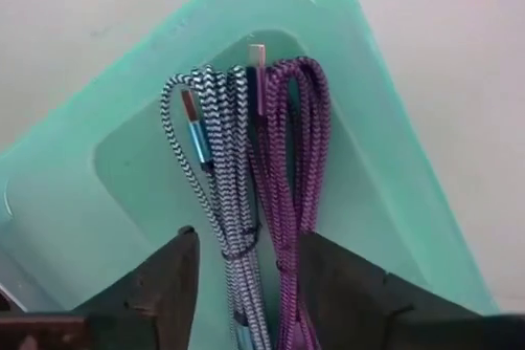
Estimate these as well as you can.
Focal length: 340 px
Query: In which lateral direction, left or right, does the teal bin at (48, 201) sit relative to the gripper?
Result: Confirmed: left.
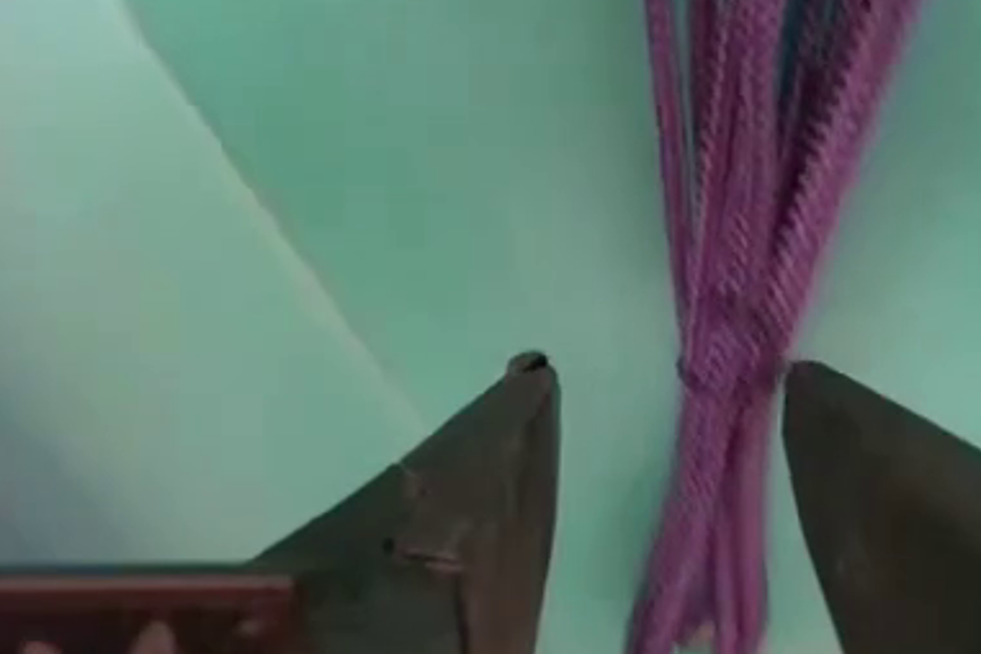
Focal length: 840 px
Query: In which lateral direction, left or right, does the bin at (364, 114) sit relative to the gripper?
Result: Confirmed: left.
